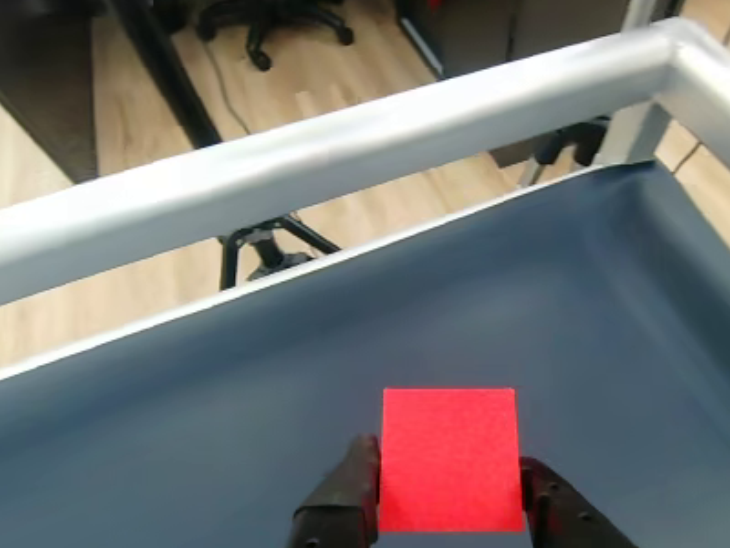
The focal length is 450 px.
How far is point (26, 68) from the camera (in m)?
1.143
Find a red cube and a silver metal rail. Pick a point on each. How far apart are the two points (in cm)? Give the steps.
Red cube: at (449, 459), depth: about 12.4 cm
Silver metal rail: at (464, 110), depth: about 22.4 cm
Offset across the image: about 14.6 cm
Depth offset = 22.4 - 12.4 = 10.0 cm
Total distance = sqrt(offset across the image^2 + depth offset^2) = sqrt(14.6^2 + 10.0^2) = 17.7 cm
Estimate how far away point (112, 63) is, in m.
1.605
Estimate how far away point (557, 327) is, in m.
0.265
